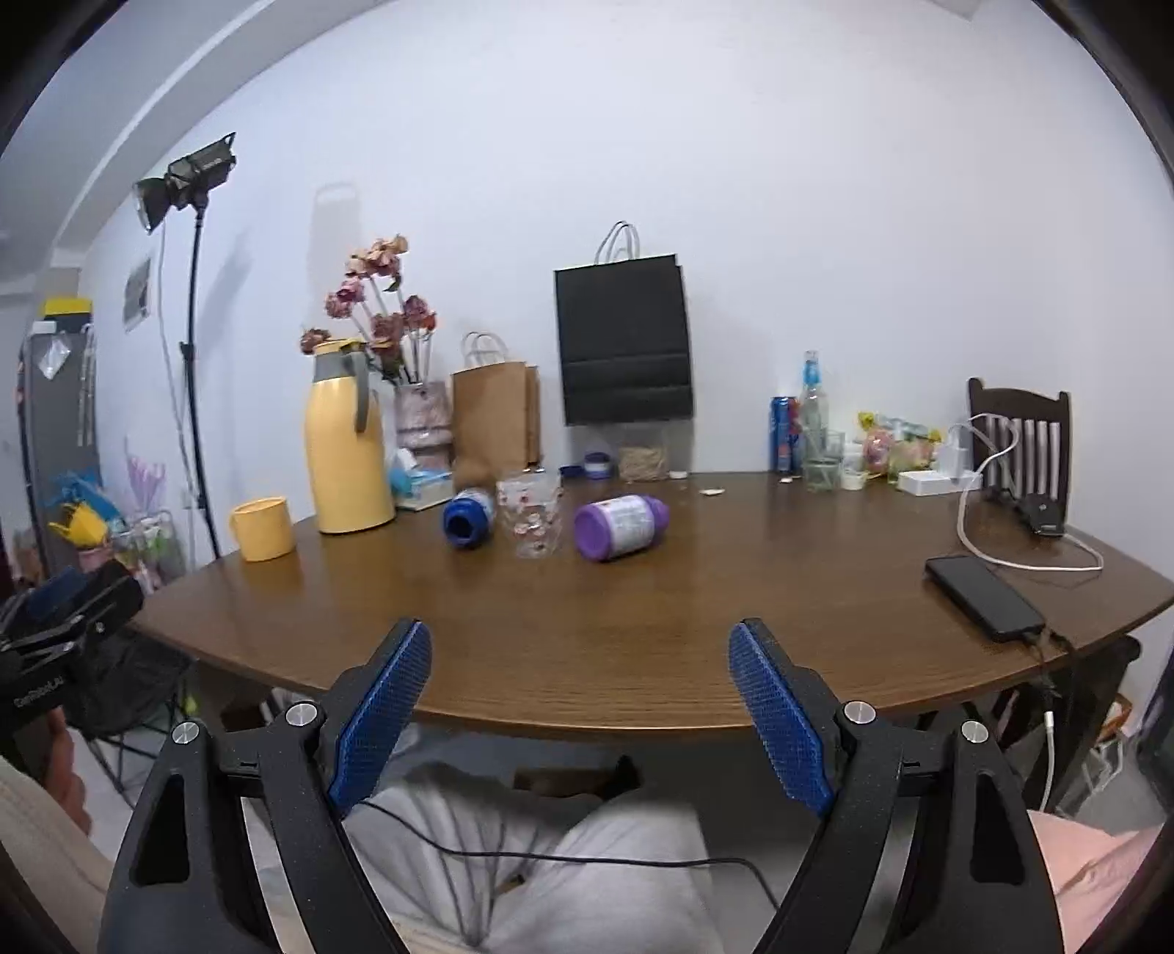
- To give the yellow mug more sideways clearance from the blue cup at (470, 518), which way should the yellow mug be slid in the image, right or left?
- Left.
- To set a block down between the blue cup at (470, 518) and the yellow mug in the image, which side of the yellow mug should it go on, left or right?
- Right.
